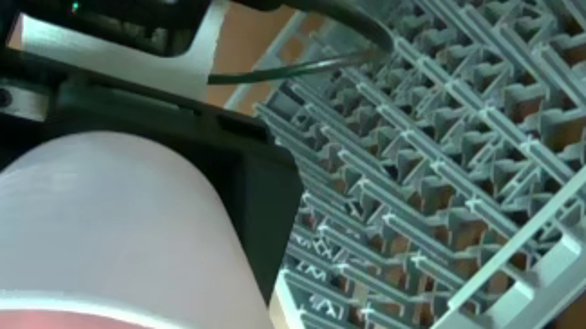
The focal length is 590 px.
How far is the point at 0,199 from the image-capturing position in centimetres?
9.6

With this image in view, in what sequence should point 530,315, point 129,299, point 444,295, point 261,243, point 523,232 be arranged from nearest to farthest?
point 129,299
point 261,243
point 523,232
point 530,315
point 444,295

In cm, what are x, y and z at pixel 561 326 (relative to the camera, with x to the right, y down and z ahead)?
(18.6, 11.2, 39.5)

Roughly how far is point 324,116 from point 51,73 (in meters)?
0.54

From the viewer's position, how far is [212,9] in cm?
15.7

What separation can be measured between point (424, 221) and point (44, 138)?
0.42m

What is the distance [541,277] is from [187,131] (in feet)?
0.93

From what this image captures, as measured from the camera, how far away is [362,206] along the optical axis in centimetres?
59.8

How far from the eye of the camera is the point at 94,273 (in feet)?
0.24

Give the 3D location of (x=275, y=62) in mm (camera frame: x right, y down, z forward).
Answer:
(-21, -126, 743)

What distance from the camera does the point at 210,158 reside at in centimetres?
16.1

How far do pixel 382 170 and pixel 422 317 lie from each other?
0.17m

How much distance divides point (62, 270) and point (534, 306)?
0.35 m

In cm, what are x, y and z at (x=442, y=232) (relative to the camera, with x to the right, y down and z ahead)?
(13.3, 6.1, 51.8)

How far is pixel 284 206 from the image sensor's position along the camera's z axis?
0.532ft

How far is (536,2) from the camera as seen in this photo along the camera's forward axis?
0.53 meters

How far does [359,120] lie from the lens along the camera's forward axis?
0.67 meters

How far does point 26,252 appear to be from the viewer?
7.7cm

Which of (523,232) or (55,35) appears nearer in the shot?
(55,35)

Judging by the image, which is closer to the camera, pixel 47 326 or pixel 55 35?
pixel 47 326

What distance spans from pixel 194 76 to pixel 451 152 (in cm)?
41.6

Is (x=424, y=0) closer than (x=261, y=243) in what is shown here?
No

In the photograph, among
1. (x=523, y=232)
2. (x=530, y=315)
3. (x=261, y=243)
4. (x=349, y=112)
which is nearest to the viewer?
(x=261, y=243)
